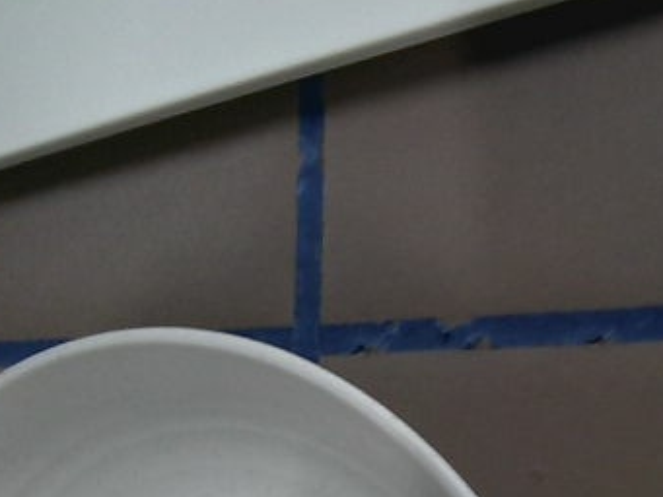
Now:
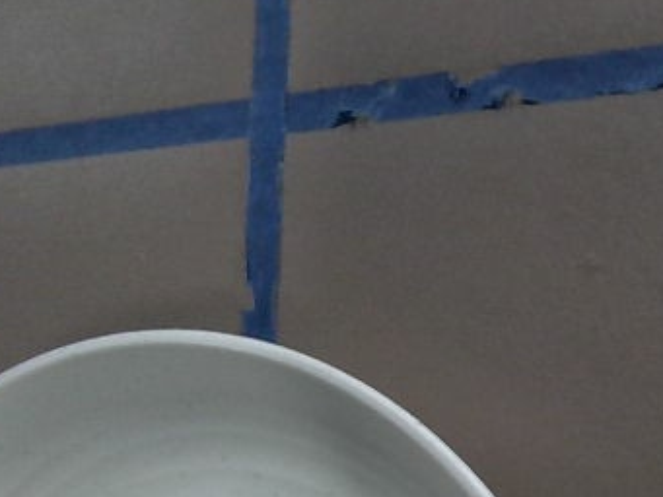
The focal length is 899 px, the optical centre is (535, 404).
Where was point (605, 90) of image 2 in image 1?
[549, 341]
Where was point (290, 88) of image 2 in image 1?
[322, 321]
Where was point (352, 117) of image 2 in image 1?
[367, 348]
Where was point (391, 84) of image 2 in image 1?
[395, 324]
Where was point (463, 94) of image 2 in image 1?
[447, 337]
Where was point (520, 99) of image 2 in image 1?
[488, 344]
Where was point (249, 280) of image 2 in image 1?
hidden
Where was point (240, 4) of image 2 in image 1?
[285, 253]
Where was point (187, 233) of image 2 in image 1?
hidden
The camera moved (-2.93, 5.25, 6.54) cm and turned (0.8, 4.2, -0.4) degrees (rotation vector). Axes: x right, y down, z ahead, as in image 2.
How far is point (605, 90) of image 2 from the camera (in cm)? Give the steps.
Same point in image 1: (549, 341)
Lens distortion: small
Without the rotation = (549, 341) rotated by (-0.8, -4.2, 0.4) degrees = (483, 353)
Disparity in y = 353 - 90 = 263 px
Pixels from centre = 353 - 404 = -51 px
Depth = (focal length * move down - pixels from centre * move ahead) / disparity = (899 * 5.25 - (-51) * 6.54) / 263 = (4719.75 - (-333.54)) / 263 = 5053.29 / 263 = 19.2 cm
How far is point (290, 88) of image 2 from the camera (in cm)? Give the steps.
Same point in image 1: (322, 321)
Lens distortion: small
Without the rotation = (322, 321) rotated by (-0.8, -4.2, 0.4) degrees = (252, 330)
Disparity in y = 330 - 88 = 242 px
Pixels from centre = 330 - 404 = -74 px
Depth = (focal length * move down - pixels from centre * move ahead) / disparity = (899 * 5.25 - (-74) * 6.54) / 242 = (4719.75 - (-483.96)) / 242 = 5203.71 / 242 = 21.5 cm
